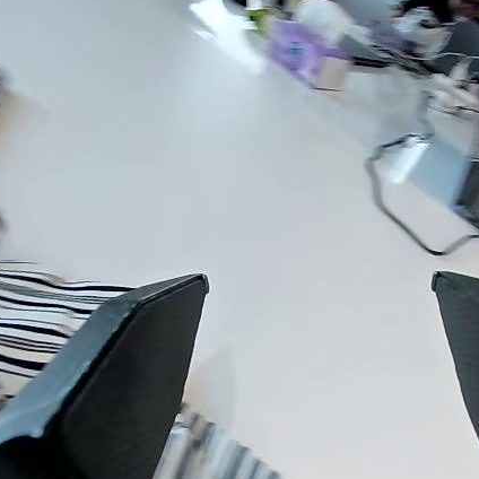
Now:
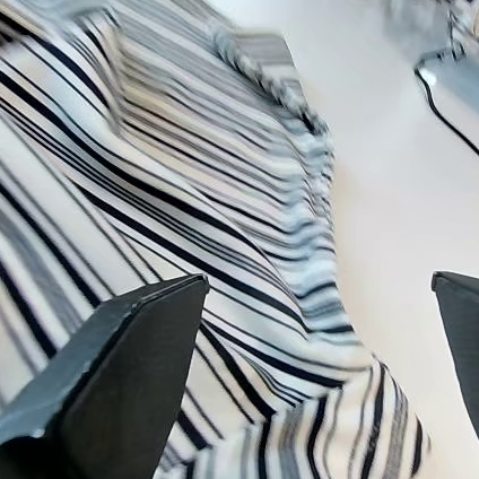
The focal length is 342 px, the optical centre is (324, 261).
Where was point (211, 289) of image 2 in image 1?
hidden
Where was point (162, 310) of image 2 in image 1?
on the gripper
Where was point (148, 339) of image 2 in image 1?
on the gripper
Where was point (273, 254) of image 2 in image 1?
hidden
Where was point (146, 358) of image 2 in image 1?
on the gripper
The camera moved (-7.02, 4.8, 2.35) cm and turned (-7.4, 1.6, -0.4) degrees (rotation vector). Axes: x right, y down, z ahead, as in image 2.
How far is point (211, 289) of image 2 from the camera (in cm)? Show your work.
In image 1: hidden, so can't triangulate
Depth ≈ 13.9 cm
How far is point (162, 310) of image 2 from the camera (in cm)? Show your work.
In image 1: it moves with the camera, so can't triangulate
Depth ≈ 7.6 cm
